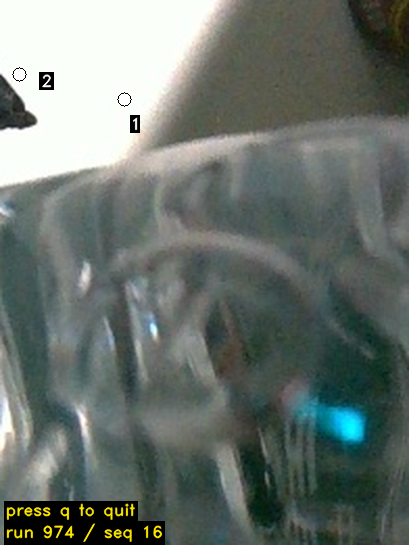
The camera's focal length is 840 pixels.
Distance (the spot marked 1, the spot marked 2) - 4 cm
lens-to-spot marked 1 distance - 26 cm
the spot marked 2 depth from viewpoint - 23 cm
